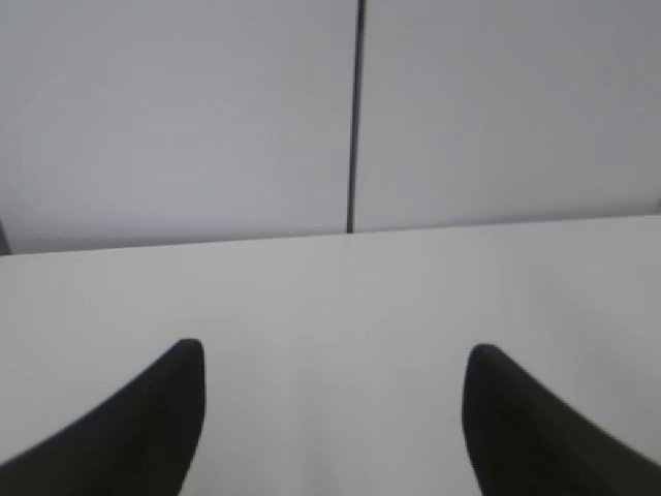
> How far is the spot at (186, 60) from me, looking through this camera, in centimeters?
The camera is 50.8 centimeters from the spot at (186, 60).
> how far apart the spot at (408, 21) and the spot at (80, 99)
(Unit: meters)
That's roughly 0.341 meters.
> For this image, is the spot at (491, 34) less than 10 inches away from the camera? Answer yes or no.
No
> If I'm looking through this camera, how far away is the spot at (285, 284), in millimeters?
About 535 millimeters.
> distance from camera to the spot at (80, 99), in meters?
The spot at (80, 99) sits about 0.523 meters away.
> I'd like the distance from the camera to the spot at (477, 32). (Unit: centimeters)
The depth is 51.6 centimeters.
